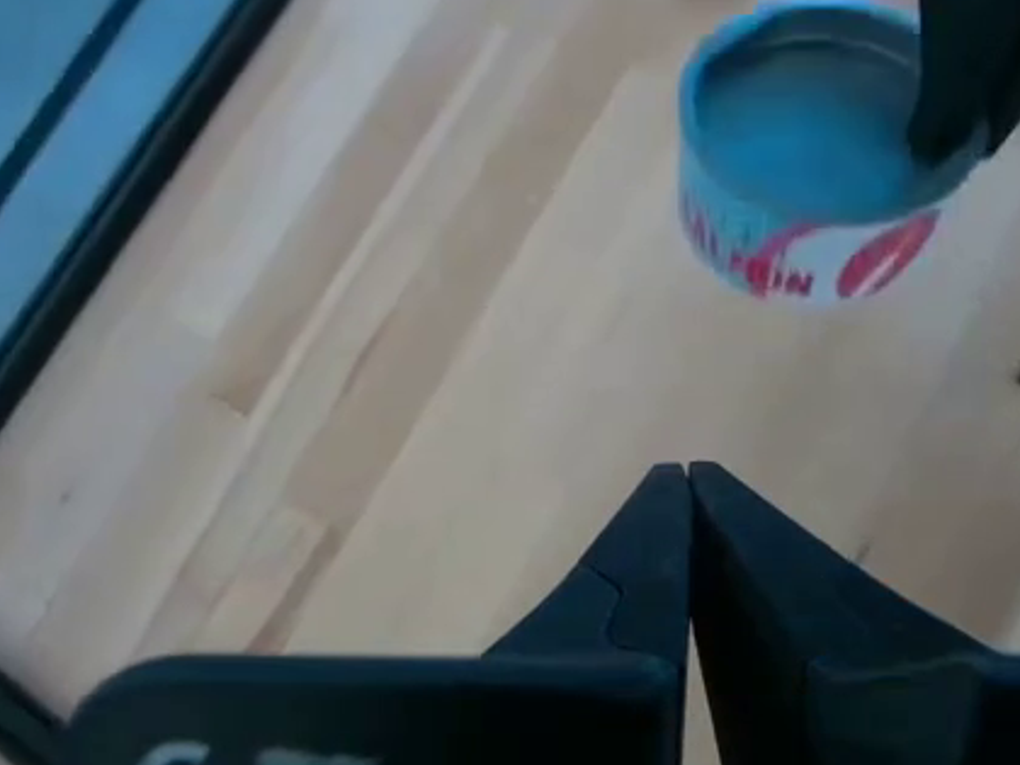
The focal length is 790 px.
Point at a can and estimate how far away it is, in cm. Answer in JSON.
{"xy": [809, 210], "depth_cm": 16.7}
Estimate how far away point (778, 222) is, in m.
0.16
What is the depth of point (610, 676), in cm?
3.5
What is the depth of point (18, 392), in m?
0.49
